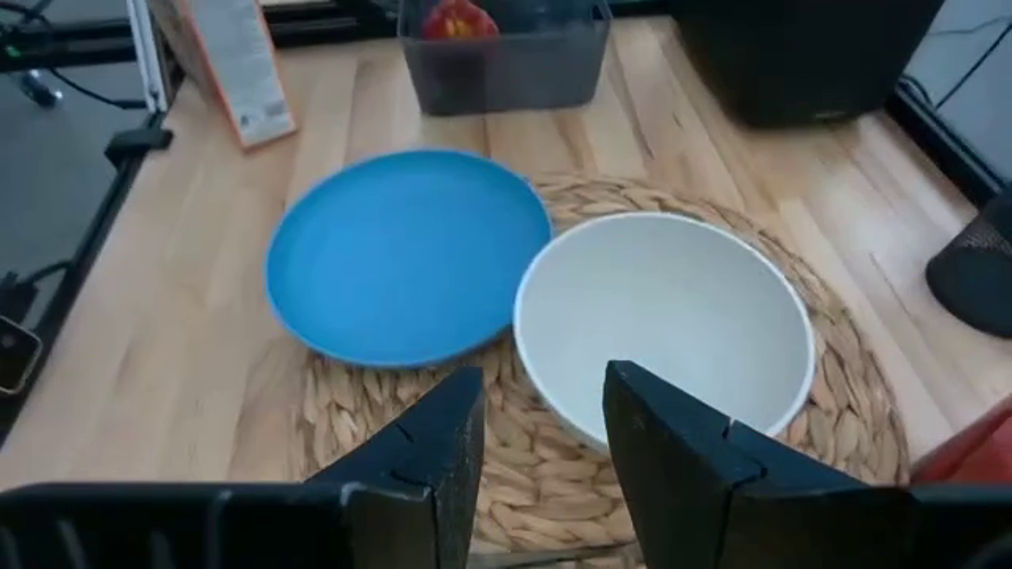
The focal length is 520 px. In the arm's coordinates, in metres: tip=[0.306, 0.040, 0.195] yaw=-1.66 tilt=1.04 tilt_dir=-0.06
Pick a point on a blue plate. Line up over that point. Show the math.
Blue plate: at (405, 245)
Going straight down, the gripper lands at: (538, 566)
Error right in the image ≈ -0.091 m
Error up in the image ≈ 0.213 m
Image right, in the arm's axes = (cos(yaw), sin(yaw)) = (cos(-1.66), sin(-1.66)) = (-0.089, -0.996)
Image up, in the arm's axes = (-sin(yaw), cos(yaw)) = (0.996, -0.089)
Move = error right * image right + error up * image up = -0.091 * (-0.089, -0.996) + 0.213 * (0.996, -0.089) = (0.220, 0.072) m
New position = tip + move = (0.306, 0.040) + (0.220, 0.072) = (0.526, 0.112) m
Distance to move = sqrt(0.220^2 + 0.072^2) = 0.231 m
Lined up before moving (within 0.02 m)? 0.231 >= 0.02, so no
